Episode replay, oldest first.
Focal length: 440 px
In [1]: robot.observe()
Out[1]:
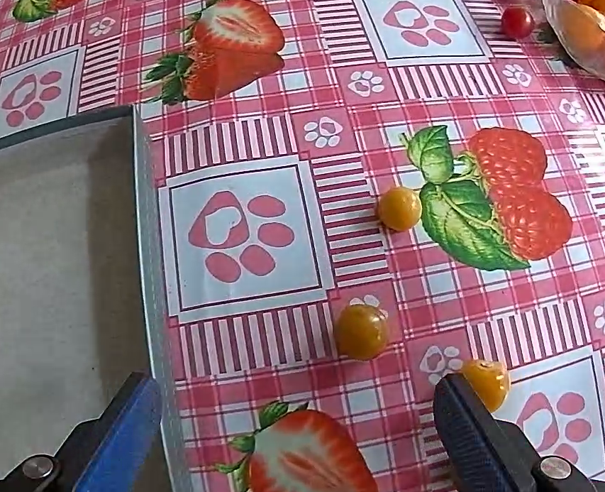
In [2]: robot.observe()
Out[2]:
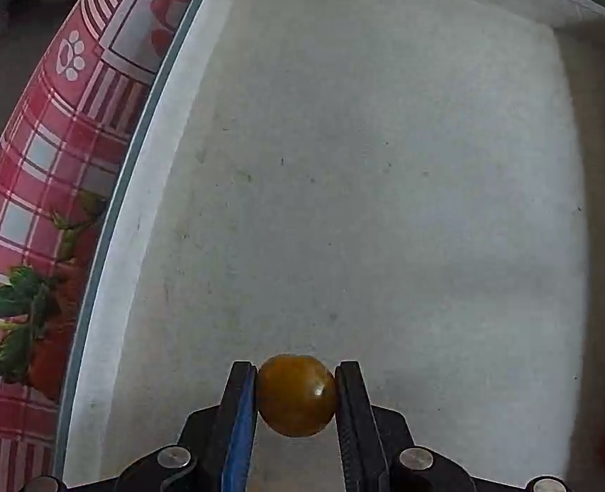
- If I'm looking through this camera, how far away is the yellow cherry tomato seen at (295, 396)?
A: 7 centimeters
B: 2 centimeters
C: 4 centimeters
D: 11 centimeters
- D: 11 centimeters
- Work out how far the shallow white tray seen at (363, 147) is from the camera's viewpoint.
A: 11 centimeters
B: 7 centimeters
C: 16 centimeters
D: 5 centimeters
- C: 16 centimeters
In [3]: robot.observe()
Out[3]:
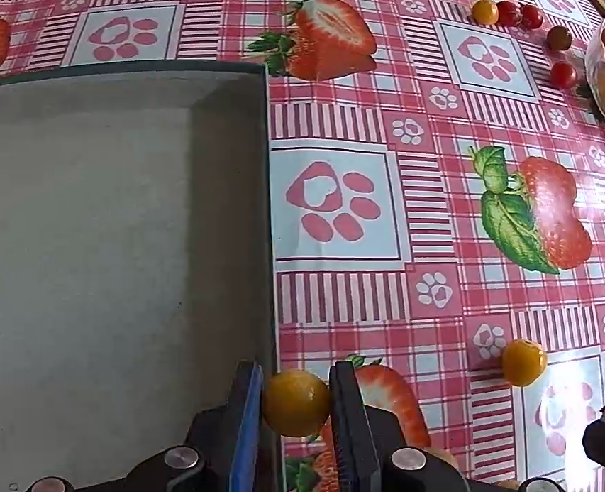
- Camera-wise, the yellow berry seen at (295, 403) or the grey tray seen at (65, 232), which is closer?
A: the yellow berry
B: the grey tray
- A: the yellow berry
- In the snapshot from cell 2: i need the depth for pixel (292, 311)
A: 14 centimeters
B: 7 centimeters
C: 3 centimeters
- A: 14 centimeters
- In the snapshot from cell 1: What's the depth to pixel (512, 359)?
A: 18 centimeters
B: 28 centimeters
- A: 18 centimeters
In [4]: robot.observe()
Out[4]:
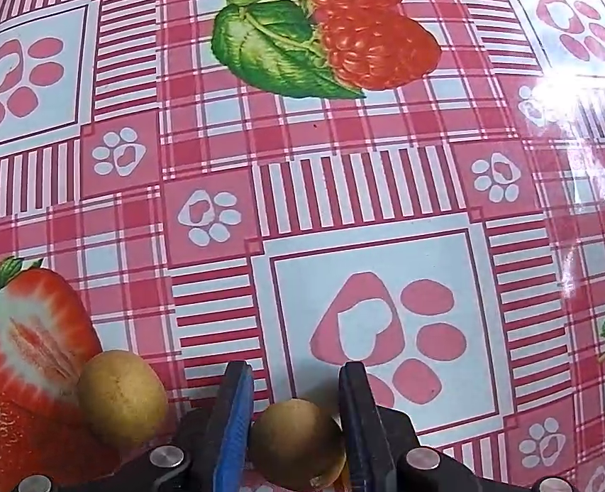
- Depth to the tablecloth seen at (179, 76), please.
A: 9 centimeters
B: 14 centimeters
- B: 14 centimeters
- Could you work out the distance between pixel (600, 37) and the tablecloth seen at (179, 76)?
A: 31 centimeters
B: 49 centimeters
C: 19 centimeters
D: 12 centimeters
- C: 19 centimeters
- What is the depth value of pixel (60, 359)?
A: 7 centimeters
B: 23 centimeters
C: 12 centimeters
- C: 12 centimeters
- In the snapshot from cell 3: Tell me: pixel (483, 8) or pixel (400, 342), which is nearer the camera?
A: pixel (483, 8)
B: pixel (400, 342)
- B: pixel (400, 342)
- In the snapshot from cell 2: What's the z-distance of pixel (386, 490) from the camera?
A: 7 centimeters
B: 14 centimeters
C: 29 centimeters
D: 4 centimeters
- A: 7 centimeters
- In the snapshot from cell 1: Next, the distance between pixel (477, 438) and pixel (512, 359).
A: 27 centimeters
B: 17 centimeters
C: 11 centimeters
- C: 11 centimeters
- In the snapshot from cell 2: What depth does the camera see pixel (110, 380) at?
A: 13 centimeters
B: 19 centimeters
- A: 13 centimeters
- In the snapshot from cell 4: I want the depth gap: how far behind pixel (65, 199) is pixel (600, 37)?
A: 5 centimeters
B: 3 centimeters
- B: 3 centimeters
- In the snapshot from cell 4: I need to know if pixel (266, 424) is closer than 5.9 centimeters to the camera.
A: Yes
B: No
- B: No
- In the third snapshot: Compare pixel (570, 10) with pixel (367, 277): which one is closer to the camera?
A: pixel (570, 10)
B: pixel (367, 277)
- B: pixel (367, 277)
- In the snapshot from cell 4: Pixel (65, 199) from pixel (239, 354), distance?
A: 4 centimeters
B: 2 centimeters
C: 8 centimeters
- C: 8 centimeters
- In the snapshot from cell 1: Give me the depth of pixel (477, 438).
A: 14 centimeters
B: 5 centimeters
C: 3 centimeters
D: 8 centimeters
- D: 8 centimeters
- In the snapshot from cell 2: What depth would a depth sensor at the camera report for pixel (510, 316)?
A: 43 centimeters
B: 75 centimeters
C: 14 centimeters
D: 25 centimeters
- C: 14 centimeters
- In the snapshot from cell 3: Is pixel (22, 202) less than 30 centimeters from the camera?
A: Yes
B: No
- A: Yes
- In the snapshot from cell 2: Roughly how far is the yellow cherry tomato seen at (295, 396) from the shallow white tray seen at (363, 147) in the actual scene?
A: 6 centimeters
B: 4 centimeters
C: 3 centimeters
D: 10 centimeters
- D: 10 centimeters
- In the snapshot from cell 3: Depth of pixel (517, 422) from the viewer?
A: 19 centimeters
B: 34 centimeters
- A: 19 centimeters
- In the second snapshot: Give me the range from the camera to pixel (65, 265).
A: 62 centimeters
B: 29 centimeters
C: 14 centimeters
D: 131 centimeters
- C: 14 centimeters
